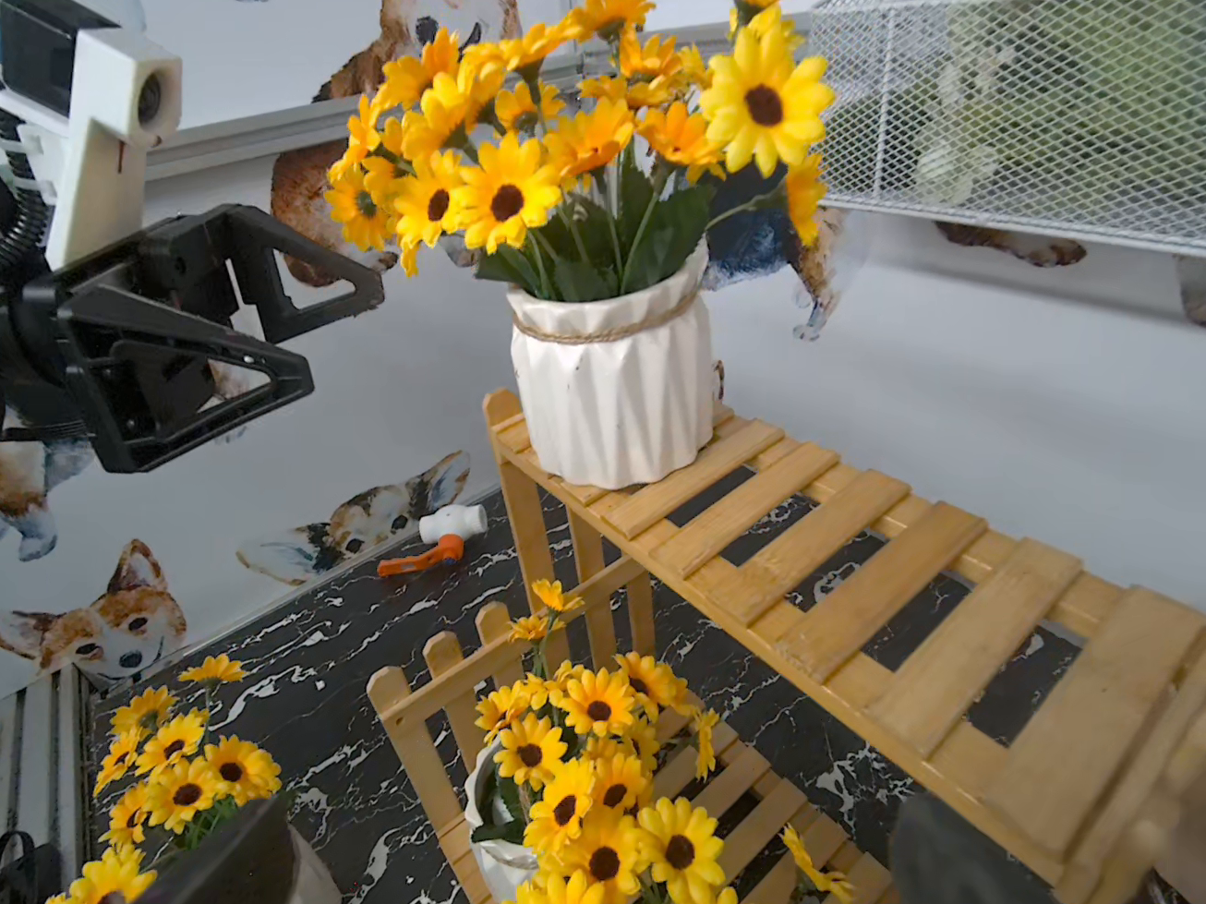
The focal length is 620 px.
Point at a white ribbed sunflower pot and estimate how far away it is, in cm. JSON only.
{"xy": [609, 361], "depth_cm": 24.8}
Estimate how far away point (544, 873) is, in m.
0.242
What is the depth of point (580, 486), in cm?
28.5
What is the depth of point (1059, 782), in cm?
15.6
